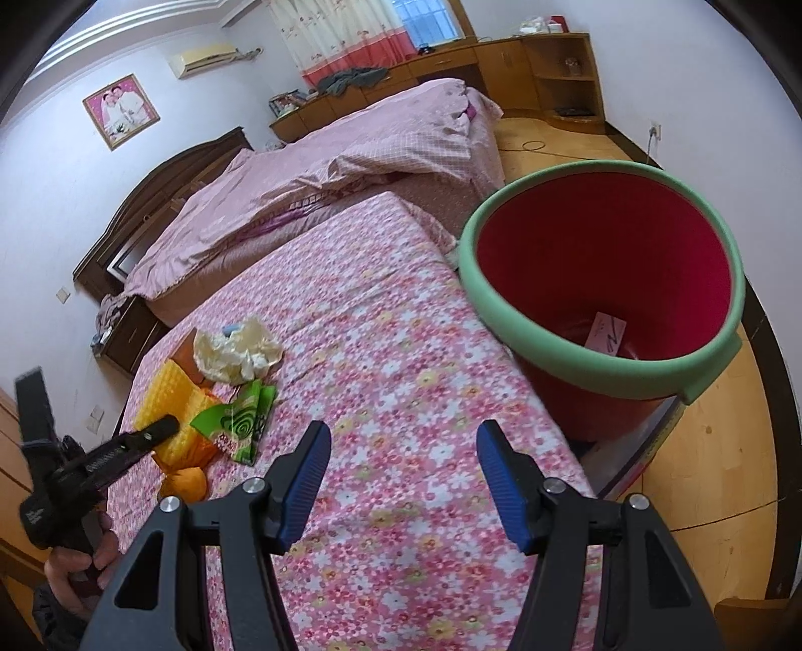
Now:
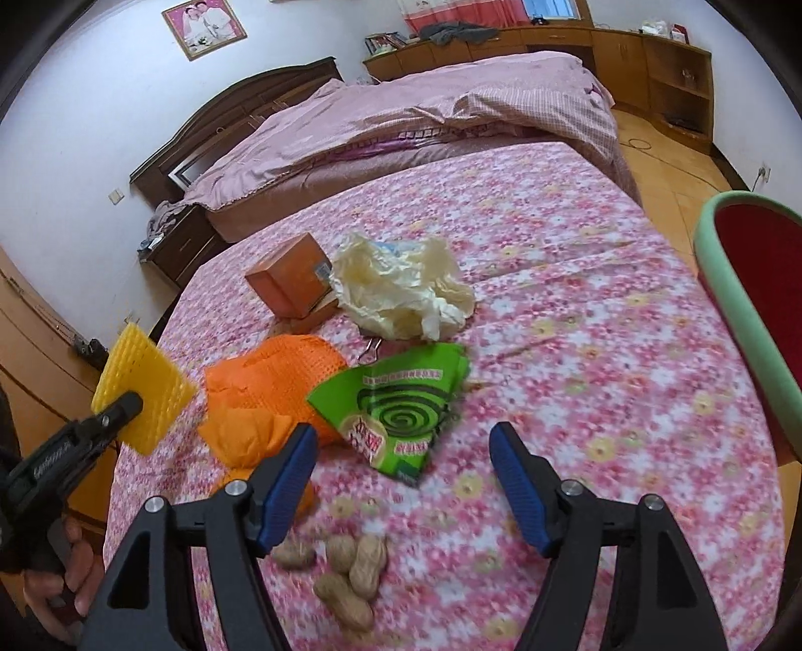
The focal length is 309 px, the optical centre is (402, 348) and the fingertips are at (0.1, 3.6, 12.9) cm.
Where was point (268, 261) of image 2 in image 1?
[174, 350]
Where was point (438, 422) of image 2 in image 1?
[256, 426]
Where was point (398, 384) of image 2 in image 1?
[241, 409]
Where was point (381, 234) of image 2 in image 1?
[246, 314]
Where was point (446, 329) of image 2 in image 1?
[259, 372]
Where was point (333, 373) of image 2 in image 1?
[203, 410]
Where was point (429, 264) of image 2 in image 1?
[247, 335]
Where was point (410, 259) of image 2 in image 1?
[234, 335]
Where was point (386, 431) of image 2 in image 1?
[238, 438]
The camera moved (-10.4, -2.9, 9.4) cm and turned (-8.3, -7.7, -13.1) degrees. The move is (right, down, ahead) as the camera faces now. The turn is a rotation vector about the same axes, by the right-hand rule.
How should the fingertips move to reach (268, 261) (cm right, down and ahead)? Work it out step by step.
Same point in image 1: (174, 350)
Lens distortion: too large to triangulate
Depth ~ 19.2 cm
Right of the camera ~ -9.2 cm
Down from the camera ~ -6.0 cm
From the fingertips = (right, down, depth) - fingertips = (-9.2, -6.0, 19.2) - (0.1, 3.6, 12.9) = (-9.3, -9.6, 6.3) cm
If I closed now, would that point be between the fingertips? no
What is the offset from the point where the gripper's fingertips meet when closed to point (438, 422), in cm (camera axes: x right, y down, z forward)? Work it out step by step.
Same point in image 1: (256, 426)
Lens distortion: too large to triangulate
Depth ~ 13.2 cm
Right of the camera ~ 1.6 cm
Down from the camera ~ 3.3 cm
From the fingertips = (right, down, depth) - fingertips = (1.6, 3.3, 13.2) - (0.1, 3.6, 12.9) = (1.5, -0.3, 0.3) cm
If I closed now, would that point be between the fingertips? yes
